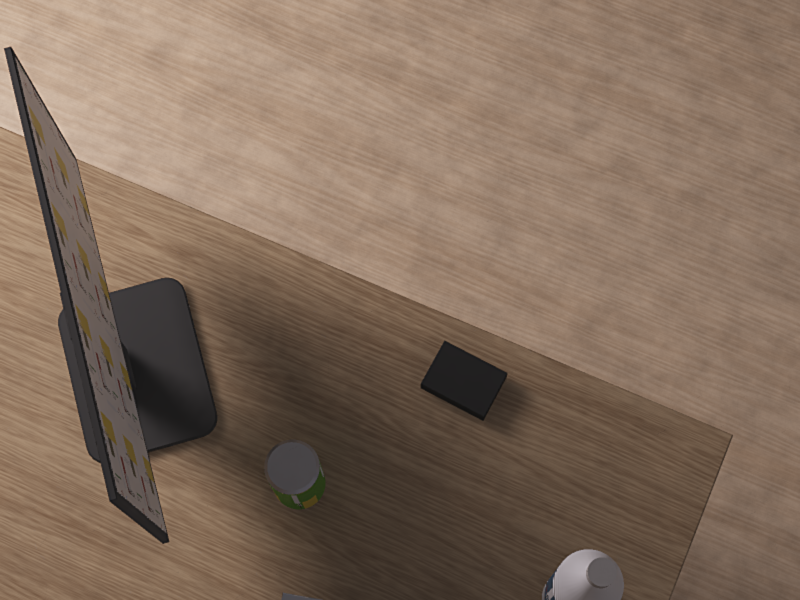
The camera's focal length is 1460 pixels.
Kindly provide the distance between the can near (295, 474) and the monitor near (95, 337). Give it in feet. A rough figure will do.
1 ft.
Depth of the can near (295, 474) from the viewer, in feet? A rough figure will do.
6 ft.
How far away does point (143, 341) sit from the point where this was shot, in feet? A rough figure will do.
6 ft.
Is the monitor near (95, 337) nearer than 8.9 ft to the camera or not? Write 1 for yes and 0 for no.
1
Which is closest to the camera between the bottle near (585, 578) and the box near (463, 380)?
The bottle.
